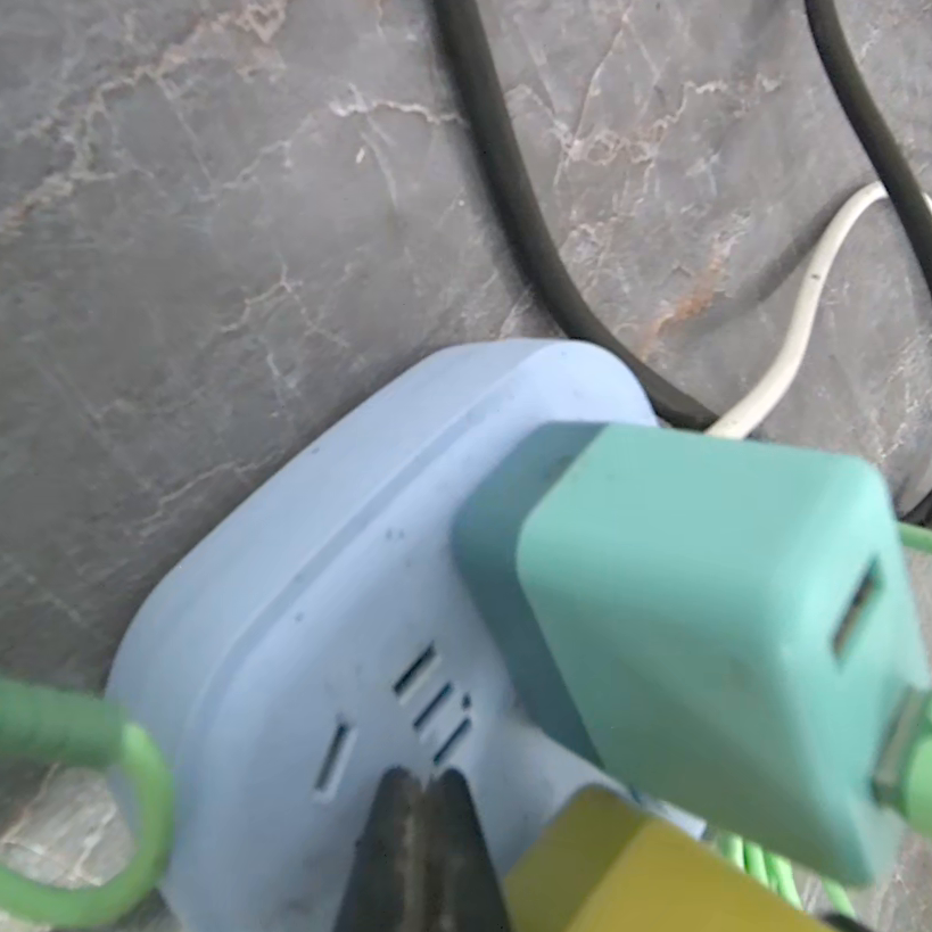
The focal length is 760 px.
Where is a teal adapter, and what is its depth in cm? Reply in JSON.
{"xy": [684, 575], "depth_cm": 7.6}
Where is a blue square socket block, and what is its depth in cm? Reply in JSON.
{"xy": [312, 665], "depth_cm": 8.8}
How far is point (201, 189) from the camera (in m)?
0.112
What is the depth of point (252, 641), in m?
0.086
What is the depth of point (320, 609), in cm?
9.0
